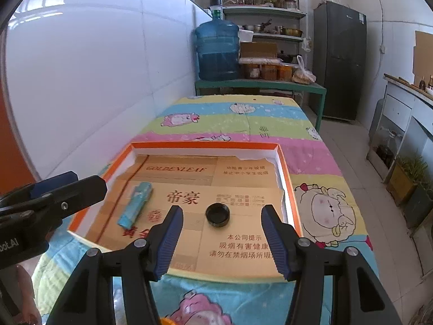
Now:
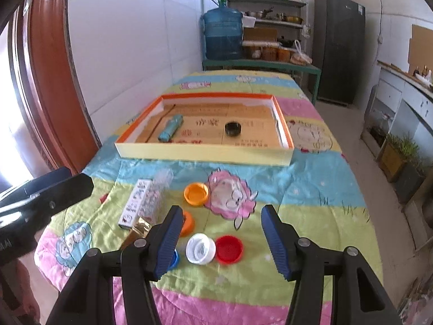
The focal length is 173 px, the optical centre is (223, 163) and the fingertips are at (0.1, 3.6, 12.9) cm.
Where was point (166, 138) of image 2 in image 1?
[127, 226]
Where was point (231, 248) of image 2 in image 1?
out of view
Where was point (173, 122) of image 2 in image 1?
[138, 196]
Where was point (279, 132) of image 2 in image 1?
[287, 213]
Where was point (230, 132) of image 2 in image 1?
[214, 221]
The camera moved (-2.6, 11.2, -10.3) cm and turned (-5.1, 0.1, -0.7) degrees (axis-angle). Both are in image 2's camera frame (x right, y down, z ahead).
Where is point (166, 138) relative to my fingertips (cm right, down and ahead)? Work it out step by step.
In image 1: (127, 226)
Lens distortion: too large to triangulate
Estimated depth ~ 30.6 cm
Right of the camera ~ -10.5 cm
Down from the camera ~ -4.7 cm
Offset = (right, down, depth) - fingertips = (-10.5, -4.7, 30.6) - (0.1, 3.6, 12.9) = (-10.6, -8.3, 17.7) cm
Between the fingers? no
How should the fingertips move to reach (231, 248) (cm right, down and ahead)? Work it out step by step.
In image 1: out of view, so can't triangulate
Estimated depth ~ 16.5 cm
Right of the camera ~ 0.8 cm
Down from the camera ~ 8.8 cm
Offset = (right, down, depth) - fingertips = (0.8, 8.8, 16.5) - (0.1, 3.6, 12.9) = (0.7, 5.2, 3.6) cm
Between the fingers? no
